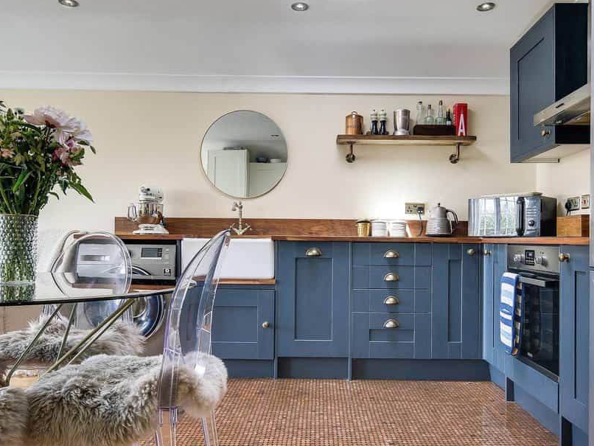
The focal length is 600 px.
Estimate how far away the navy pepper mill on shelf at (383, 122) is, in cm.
454.3
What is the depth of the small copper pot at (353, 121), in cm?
449.2
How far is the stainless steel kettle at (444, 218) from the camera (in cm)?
424.2
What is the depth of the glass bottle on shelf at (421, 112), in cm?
456.2
